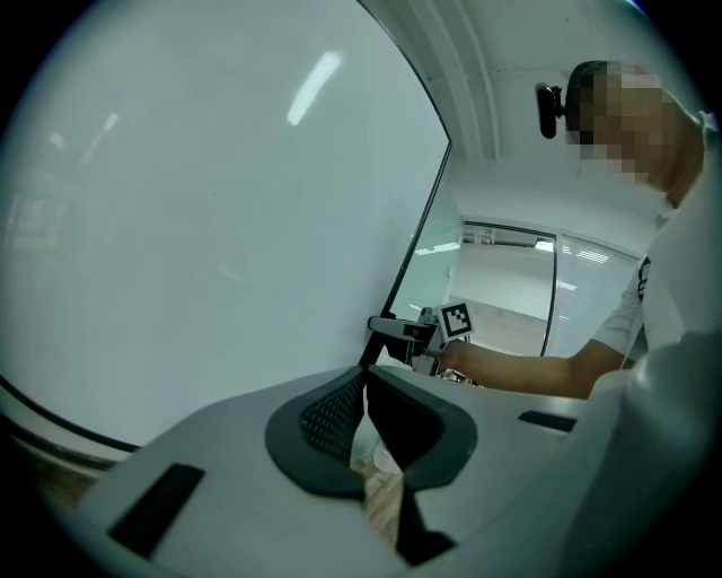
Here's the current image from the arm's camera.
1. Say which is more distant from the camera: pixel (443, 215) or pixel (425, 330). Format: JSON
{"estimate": "pixel (443, 215)"}
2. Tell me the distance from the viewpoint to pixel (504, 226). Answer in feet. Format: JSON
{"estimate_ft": 3.9}
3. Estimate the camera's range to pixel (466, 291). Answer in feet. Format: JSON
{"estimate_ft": 9.3}
